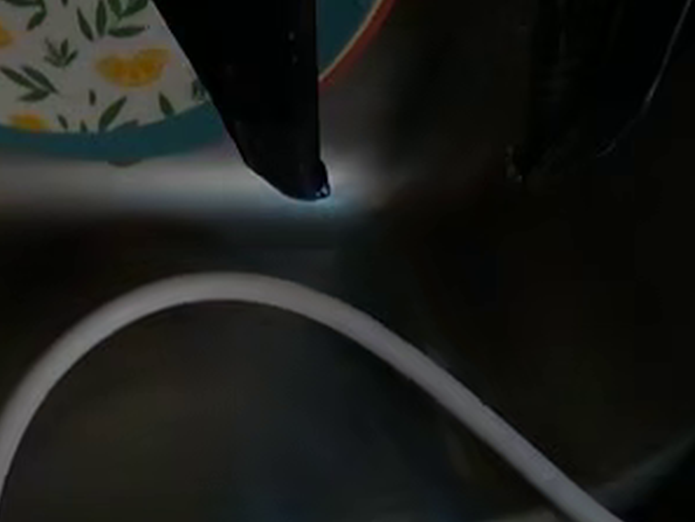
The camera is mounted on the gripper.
Q: Between the spot at (478, 165) and the spot at (188, 286), what's closest to the camera? Return JSON.
A: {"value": "spot at (188, 286)"}
Q: Between the spot at (3, 429) and the spot at (396, 321), what's closest to the camera? Return JSON.
A: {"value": "spot at (3, 429)"}
Q: Estimate depth: the spot at (284, 434). (Unit: millimeters) Return JSON.
A: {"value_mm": 375}
